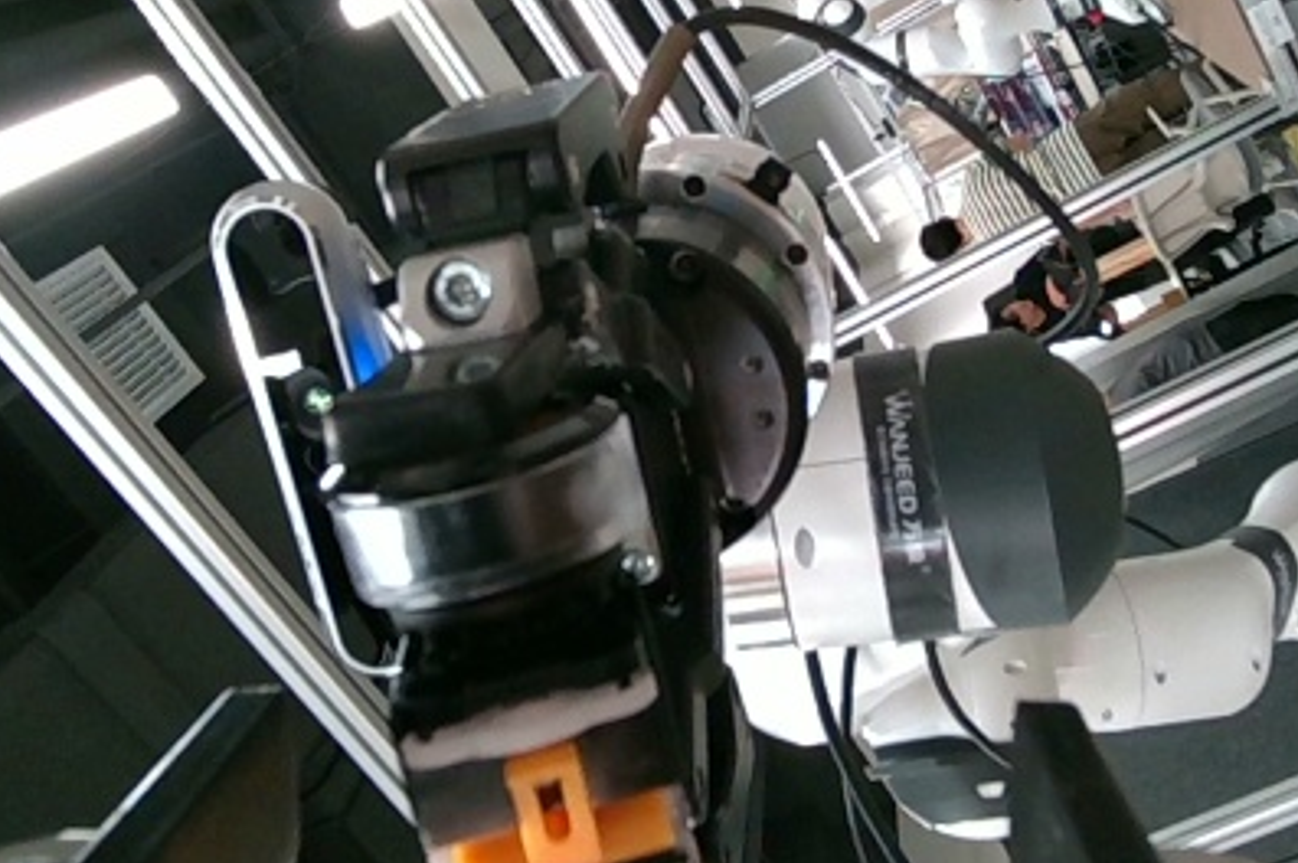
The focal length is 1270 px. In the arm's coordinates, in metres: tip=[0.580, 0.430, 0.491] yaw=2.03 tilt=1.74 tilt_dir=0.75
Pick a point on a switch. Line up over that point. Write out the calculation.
Switch: pixel (563, 861)
Going straight down, the gripper lands at: (664, 734)
Gap right in the picture: about 0.008 m (as if seen from straight overhead; perspective puts the point's pixel left of the landing spot)
Gap up in the picture: about 0.005 m (as if seen from straight overhead; perspective puts the point's pixel below the landing spot)
Picture right, in the arm's axes = (cos(yaw), sin(yaw)) = (cos(2.03), sin(2.03)) = (-0.443, 0.896)
Picture up, in the arm's axes = (-sin(yaw), cos(yaw)) = (-0.896, -0.443)
Move = gap right * picture right + gap up * picture up = 0.008 * (-0.443, 0.896) + 0.005 * (-0.896, -0.443) = (-0.008, 0.005) m
Goal = tip + move = (0.580, 0.430) + (-0.008, 0.005) = (0.572, 0.435) m
Distance to move = sqrt((-0.008)^2 + 0.005^2) = 0.009 m
Lined up before moving (within 0.02 m)? 0.009 < 0.02, so yes
